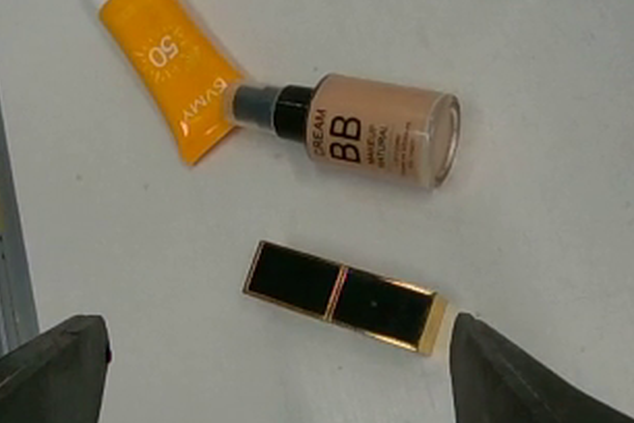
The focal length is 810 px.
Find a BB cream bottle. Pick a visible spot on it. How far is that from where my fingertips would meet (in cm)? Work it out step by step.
Where the fingertips would meet: pixel (277, 339), depth ≈ 14.9 cm
BB cream bottle: pixel (367, 127), depth ≈ 30.4 cm
Forward = object depth - fingertip depth = 30.4 - 14.9 = 15.5 cm
Right of the fingertips ≈ 2.7 cm
Down from the fingertips ≈ -6.2 cm
Total distance = √(forward² + right² + down²) = √(15.5² + 2.7² + (-6.2)²) = 16.9 cm
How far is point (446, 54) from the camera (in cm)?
33.7
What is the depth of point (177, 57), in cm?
36.3
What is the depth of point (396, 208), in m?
0.329
